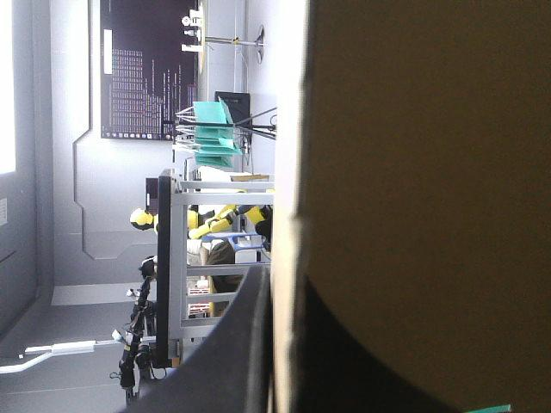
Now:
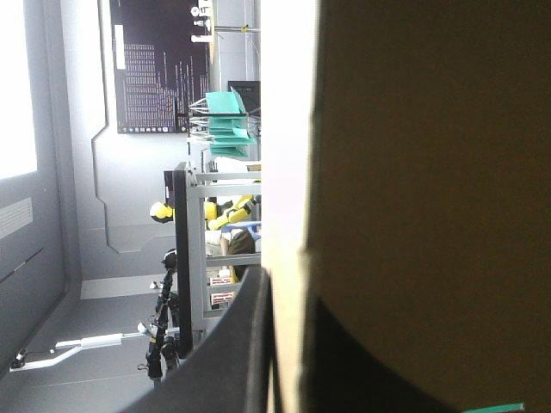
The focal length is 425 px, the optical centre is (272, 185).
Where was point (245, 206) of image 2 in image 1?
[228, 217]
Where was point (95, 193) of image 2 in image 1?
[73, 197]
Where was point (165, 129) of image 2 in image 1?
[150, 136]
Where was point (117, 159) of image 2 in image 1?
[99, 164]
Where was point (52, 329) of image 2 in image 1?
[22, 334]
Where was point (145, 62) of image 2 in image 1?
[132, 68]
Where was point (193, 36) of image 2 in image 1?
[183, 45]
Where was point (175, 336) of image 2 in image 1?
[150, 345]
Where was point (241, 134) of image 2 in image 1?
[227, 144]
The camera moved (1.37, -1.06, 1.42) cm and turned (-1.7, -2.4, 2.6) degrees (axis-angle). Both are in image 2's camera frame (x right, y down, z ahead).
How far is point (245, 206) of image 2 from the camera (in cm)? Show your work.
In image 1: (228, 217)
Lens distortion: small
Without the rotation = (228, 217) rotated by (1.7, 2.4, -2.6) degrees = (247, 206)
Disparity in x = 247 - 245 = 2 px, too small to triangulate
Estimated depth ~ 409.9 cm
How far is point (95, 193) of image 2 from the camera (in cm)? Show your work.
In image 1: (73, 197)
Lens distortion: small
Without the rotation = (73, 197) rotated by (1.7, 2.4, -2.6) degrees = (95, 193)
Disparity in x = 95 - 95 = 0 px, too small to triangulate
Estimated depth ~ 598.8 cm
